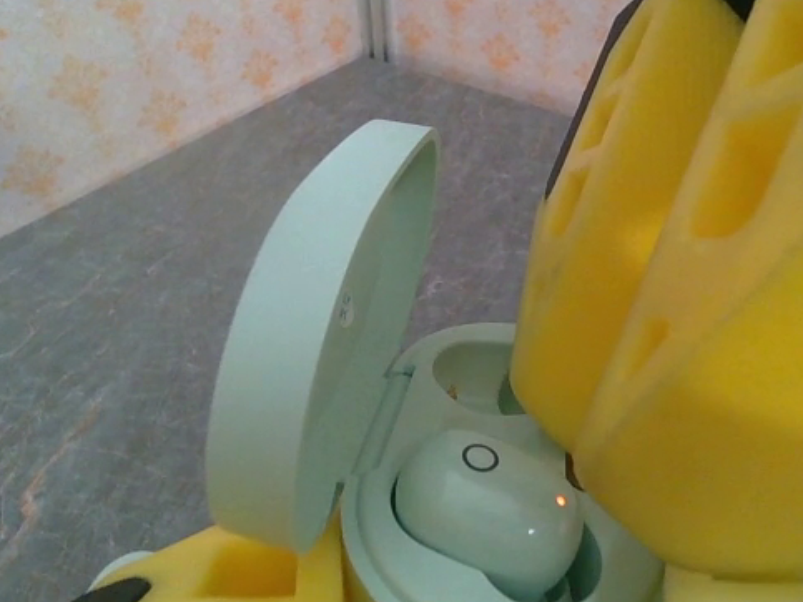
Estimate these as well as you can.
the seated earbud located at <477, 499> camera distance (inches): 2.8
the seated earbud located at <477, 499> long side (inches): 0.8
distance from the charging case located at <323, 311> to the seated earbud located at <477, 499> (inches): 1.2
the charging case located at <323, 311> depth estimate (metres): 0.054
